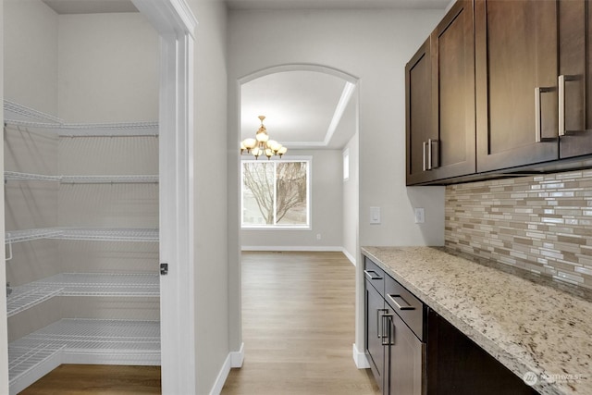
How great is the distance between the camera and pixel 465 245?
1.99m

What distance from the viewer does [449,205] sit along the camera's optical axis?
2199 mm

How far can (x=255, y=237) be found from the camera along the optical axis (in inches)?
300

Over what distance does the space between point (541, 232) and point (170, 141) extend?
5.77ft

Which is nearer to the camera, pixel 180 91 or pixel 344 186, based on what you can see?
pixel 180 91

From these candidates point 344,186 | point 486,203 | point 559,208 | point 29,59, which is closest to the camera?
point 559,208

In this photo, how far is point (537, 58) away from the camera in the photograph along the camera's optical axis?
3.34 ft

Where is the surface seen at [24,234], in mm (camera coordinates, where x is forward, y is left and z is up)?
(1883, 1674, -228)

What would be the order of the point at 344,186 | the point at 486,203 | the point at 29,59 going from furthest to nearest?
the point at 344,186, the point at 29,59, the point at 486,203

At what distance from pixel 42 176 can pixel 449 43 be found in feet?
8.61

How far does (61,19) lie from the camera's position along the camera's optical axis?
92.7 inches

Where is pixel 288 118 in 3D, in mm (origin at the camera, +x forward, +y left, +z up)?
(5258, 135, 1354)

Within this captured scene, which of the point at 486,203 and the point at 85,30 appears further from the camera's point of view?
the point at 85,30

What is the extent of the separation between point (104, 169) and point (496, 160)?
2.57 m

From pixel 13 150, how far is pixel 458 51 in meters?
2.78

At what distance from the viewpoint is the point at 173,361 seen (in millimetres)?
1438

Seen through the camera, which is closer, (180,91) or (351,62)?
(180,91)

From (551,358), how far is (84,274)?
9.17 ft

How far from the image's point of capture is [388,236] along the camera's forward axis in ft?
7.40

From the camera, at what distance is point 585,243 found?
119 cm

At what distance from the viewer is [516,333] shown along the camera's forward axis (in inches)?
32.8

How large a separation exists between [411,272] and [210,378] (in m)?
1.34

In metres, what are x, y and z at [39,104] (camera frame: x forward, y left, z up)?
(2.22, 1.87, 0.68)
